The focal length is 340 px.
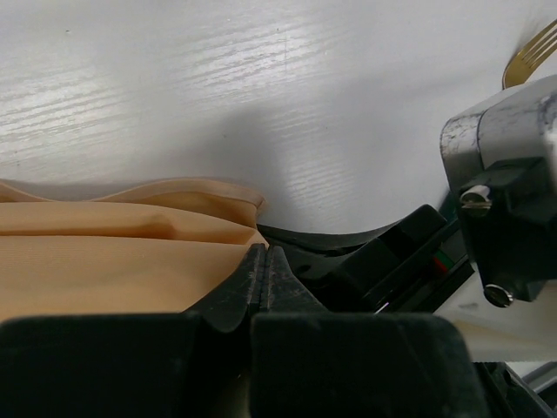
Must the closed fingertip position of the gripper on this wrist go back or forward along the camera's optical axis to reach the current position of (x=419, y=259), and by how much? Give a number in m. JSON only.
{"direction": "back", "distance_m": 0.042}

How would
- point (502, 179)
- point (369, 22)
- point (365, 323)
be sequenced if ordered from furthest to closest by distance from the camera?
point (369, 22), point (502, 179), point (365, 323)

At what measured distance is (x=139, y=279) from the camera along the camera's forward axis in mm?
176

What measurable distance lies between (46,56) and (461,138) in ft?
0.568

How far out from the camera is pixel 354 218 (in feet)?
0.789

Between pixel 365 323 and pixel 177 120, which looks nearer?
pixel 365 323

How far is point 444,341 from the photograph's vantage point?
0.032 m

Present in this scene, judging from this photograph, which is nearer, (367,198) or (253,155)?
(253,155)

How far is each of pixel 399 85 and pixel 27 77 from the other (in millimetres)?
204

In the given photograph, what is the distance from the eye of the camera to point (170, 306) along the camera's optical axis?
0.188 m

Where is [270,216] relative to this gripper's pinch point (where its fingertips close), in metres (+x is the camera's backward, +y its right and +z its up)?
(-0.067, -0.001, 0.015)

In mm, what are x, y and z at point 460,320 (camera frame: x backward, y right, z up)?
(-82, 44, -26)

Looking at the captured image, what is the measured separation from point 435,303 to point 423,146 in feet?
0.549

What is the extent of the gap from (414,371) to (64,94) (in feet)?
0.606

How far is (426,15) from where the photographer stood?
21.0 cm

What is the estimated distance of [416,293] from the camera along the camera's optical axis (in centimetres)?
10.6

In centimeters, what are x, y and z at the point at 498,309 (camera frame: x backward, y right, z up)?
(-7.7, 5.0, -2.2)

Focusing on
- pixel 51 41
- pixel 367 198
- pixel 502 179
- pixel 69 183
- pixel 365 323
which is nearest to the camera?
pixel 365 323

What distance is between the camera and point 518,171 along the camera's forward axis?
0.200 ft

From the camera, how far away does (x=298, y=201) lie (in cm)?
22.0

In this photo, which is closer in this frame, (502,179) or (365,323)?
(365,323)

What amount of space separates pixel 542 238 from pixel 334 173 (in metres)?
0.165

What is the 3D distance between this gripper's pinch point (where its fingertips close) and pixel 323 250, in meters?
0.025

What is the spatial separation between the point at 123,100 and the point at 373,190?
16.5 cm

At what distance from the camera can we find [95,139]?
169 mm

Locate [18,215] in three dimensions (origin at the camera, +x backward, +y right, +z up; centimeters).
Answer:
(-15.2, -11.8, -0.1)

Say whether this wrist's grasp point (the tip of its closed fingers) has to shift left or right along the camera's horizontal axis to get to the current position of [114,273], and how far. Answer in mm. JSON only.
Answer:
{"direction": "left", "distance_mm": 79}
